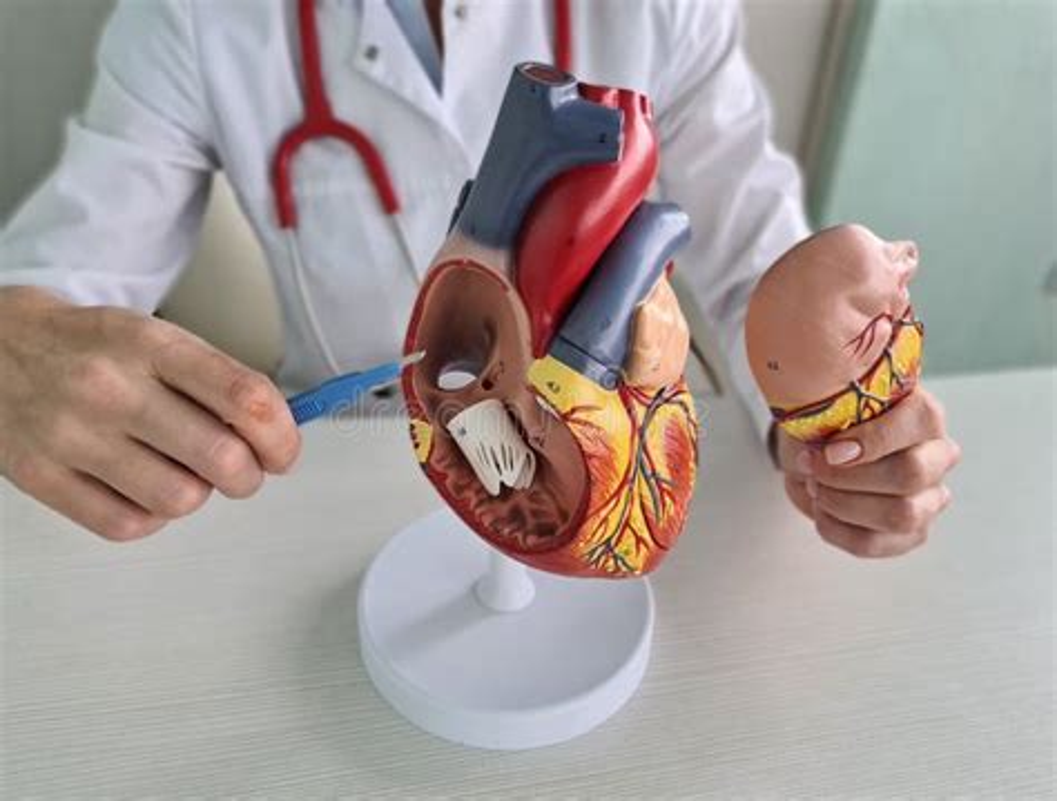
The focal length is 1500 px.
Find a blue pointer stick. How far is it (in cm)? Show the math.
Pixel: (346, 389)
Opposite edges: (293, 413), (424, 353)
Apparent size = √((424 − 293)² + (413 − 353)²) = 144 px
True size ≈ 5.6 cm
Depth = focal length × true size ÷ apparent size = 1500 × 5.6 ÷ 144 = 58.3 cm
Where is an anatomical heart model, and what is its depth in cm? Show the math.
Pixel: (560, 338)
Opposite edges: (556, 70), (560, 570)
Apparent size = √((560 − 556)² + (570 − 70)²) = 500 px
True size ≈ 18.3 cm
Depth = focal length × true size ÷ apparent size = 1500 × 18.3 ÷ 500 = 54.9 cm
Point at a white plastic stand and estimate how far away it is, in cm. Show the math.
Pixel: (498, 639)
Opposite edges: (360, 605), (641, 677)
Apparent size = √((641 − 360)² + (677 − 605)²) = 290 px
True size ≈ 12.3 cm
Depth = focal length × true size ÷ apparent size = 1500 × 12.3 ÷ 290 = 63.6 cm
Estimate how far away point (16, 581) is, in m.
0.683
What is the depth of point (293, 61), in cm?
79.1
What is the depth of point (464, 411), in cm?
56.5
